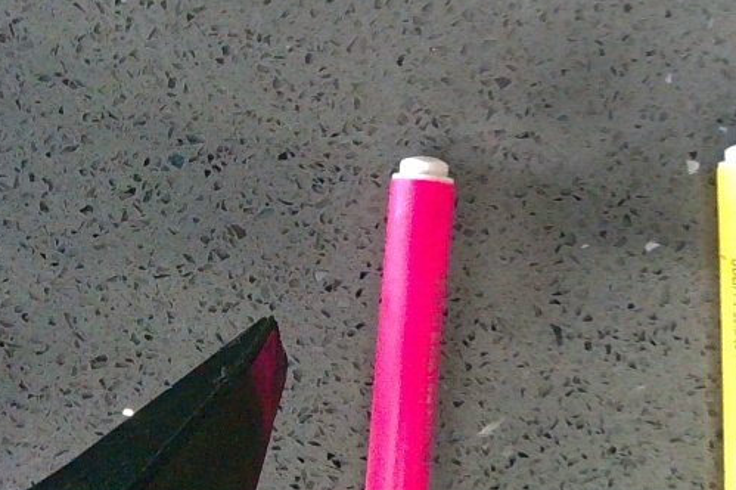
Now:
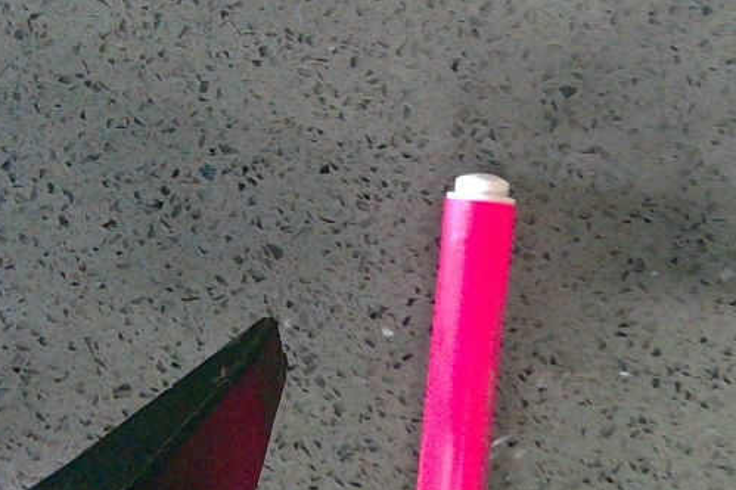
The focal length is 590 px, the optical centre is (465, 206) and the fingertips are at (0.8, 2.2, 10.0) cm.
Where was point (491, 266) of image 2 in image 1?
[434, 240]
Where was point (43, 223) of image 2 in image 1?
[25, 209]
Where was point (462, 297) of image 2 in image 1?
[407, 270]
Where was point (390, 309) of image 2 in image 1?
[344, 282]
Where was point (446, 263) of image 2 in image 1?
[392, 238]
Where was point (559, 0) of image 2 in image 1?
[494, 0]
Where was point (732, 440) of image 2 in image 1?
[659, 397]
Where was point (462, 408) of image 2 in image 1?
[408, 376]
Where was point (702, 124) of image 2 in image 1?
[626, 110]
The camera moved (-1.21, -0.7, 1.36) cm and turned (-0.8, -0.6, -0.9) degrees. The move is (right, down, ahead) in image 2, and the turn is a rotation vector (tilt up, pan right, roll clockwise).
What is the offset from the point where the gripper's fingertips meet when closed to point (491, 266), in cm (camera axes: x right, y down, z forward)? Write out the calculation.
Same point in image 1: (434, 240)
Lens distortion: small
With the camera's turn undone = (434, 240) rotated by (0.8, 0.6, 0.9) degrees = (440, 231)
Disparity in x = 440 - 491 = -51 px
Pixels from centre = 440 - 465 = -25 px
Depth = (focal length × move right - pixels from centre × move ahead) / disparity = (590 × (-1.21) - (-25) × 1.36) / (-51) = (-713.9 - (-34)) / (-51) = -679.9 / (-51) = 13.3 cm
Right of the camera = (x - centre x) × depth / focal length = (491 - 465) × 13.3 / 590 = 0.6 cm
Down from the camera = (y - centre y) × depth / focal length = (266 - 206) × 13.3 / 590 = 1.4 cm
Offset = (right, down, depth) - fingertips = (0.6, 1.4, 13.3) - (0.8, 2.2, 10.0) = (-0.2, -0.8, 3.3) cm
Between the fingers? no
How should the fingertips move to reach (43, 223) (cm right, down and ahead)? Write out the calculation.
Same point in image 1: (25, 209)
Lens distortion: small
With the camera's turn undone = (25, 209) rotated by (0.8, 0.6, 0.9) degrees = (35, 194)
Disparity in y = 194 - 223 = -29 px
Pixels from centre = 194 - 206 = -12 px
Depth = (focal length × move down - pixels from centre × move ahead) / disparity = (590 × (-0.7) - (-12) × 1.36) / (-29) = (-413 - (-16.32)) / (-29) = -396.68 / (-29) = 13.7 cm
Right of the camera = (x - centre x) × depth / focal length = (43 - 465) × 13.7 / 590 = -9.8 cm
Down from the camera = (y - centre y) × depth / focal length = (223 - 206) × 13.7 / 590 = 0.4 cm
Offset = (right, down, depth) - fingertips = (-9.8, 0.4, 13.7) - (0.8, 2.2, 10.0) = (-10.6, -1.8, 3.7) cm
Between the fingers? no
